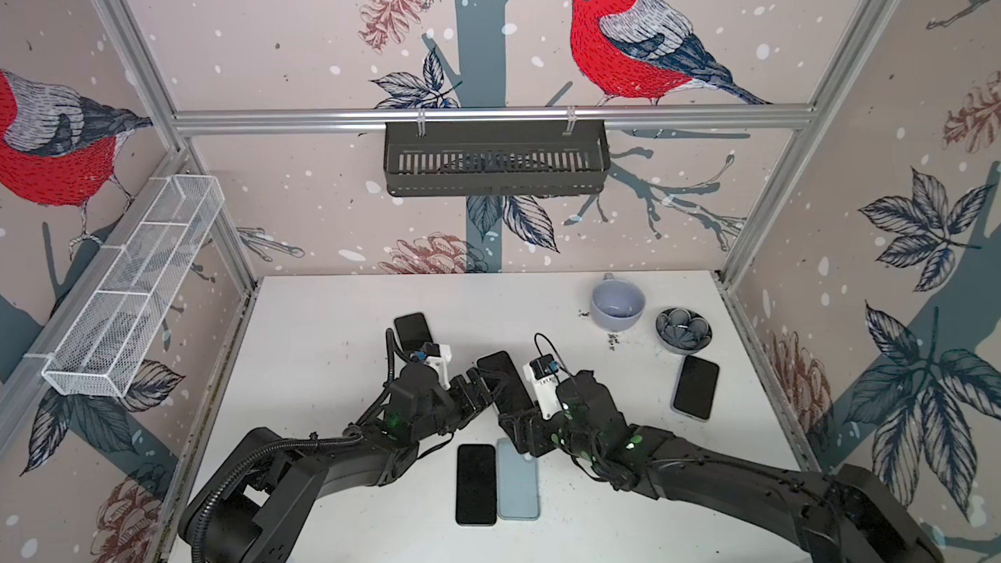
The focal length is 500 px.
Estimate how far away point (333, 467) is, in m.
0.55
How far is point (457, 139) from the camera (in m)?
0.98
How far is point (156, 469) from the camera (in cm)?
92.1
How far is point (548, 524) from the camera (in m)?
0.86
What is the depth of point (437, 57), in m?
0.92
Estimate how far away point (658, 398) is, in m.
1.02
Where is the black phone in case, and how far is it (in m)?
(477, 491), 0.886 m
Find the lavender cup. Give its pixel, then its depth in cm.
(616, 305), 115.3 cm
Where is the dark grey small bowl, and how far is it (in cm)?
(678, 329), 111.4 cm
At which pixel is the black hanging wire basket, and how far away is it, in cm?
(441, 159), 110.4 cm
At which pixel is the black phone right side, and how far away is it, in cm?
(698, 377), 107.5 cm
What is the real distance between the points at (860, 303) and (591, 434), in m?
0.56
